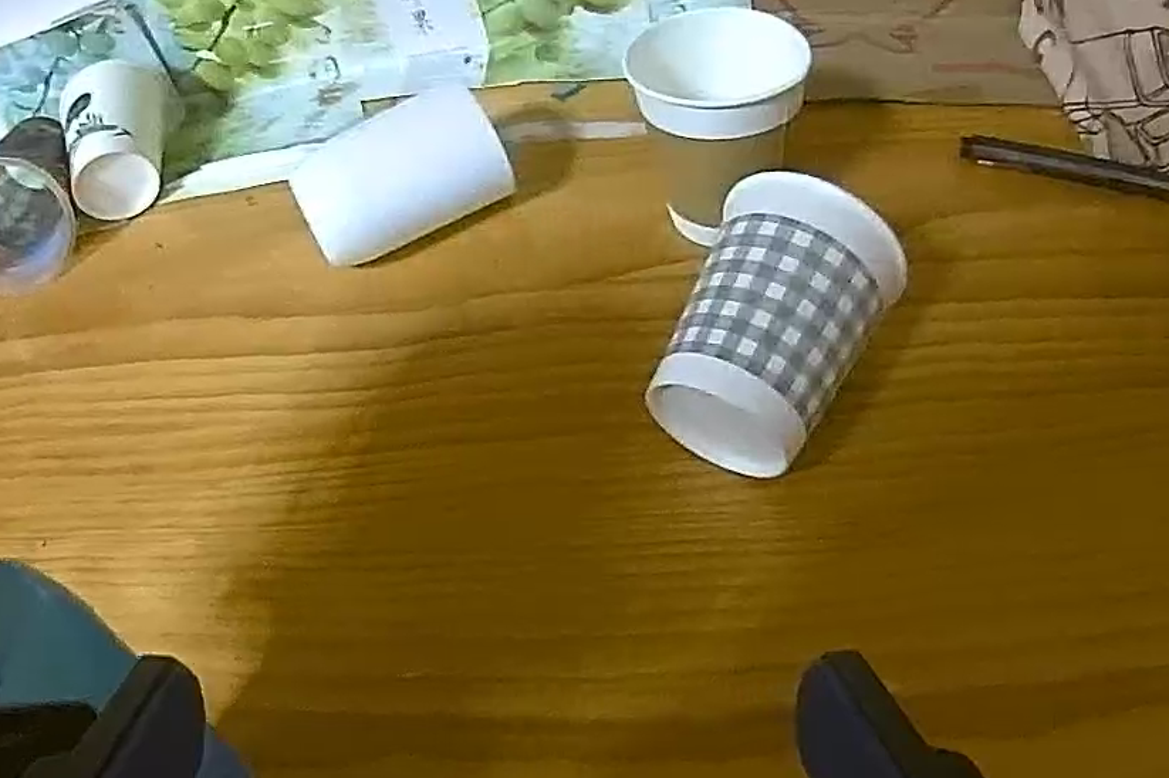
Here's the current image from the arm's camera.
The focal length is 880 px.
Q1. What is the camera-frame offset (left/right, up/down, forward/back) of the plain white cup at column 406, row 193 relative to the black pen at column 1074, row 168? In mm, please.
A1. left 302 / down 18 / forward 39

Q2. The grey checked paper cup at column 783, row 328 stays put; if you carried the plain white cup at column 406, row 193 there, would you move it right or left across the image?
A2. right

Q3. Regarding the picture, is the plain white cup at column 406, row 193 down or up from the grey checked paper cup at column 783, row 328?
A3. up

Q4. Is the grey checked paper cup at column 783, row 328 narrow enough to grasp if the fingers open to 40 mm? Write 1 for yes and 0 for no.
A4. 0

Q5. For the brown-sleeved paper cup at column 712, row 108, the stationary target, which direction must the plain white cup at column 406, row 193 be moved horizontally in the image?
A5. right

